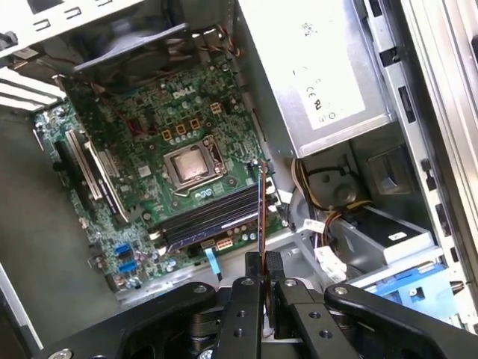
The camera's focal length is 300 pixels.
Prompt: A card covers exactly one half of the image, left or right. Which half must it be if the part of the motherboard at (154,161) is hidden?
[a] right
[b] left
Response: b

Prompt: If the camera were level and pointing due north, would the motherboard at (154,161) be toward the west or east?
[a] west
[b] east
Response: a

